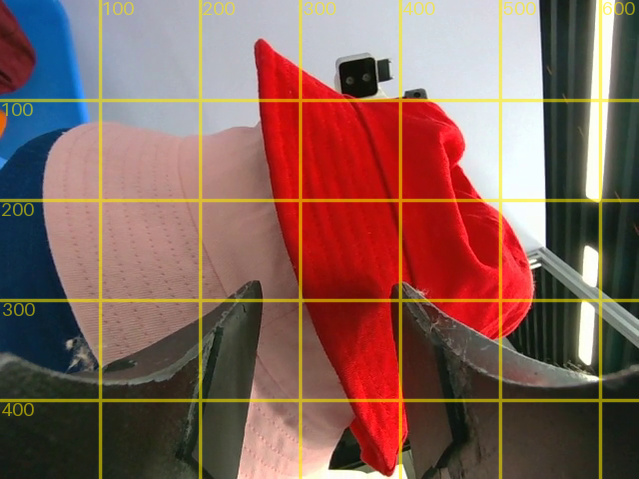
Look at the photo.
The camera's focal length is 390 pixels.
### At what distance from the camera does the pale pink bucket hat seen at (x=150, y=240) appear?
151 millimeters.

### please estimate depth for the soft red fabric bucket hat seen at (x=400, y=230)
Looks like 162 millimeters.

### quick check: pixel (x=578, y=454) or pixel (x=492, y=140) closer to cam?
pixel (x=578, y=454)

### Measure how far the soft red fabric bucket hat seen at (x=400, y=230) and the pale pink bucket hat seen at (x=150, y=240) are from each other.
Around 99 millimeters, point to point.

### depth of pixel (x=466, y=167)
Roughly 884 millimeters.

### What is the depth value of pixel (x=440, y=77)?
Roughly 775 millimeters from the viewpoint.

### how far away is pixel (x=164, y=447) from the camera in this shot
It's roughly 64 millimeters from the lens.

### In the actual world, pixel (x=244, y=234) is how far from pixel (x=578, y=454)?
Close to 132 millimeters.

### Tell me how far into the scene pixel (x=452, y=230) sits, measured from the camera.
Estimated at 164 millimeters.

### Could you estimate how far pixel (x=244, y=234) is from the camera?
Depth: 157 millimeters.

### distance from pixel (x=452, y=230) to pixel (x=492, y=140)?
Looks like 796 millimeters.

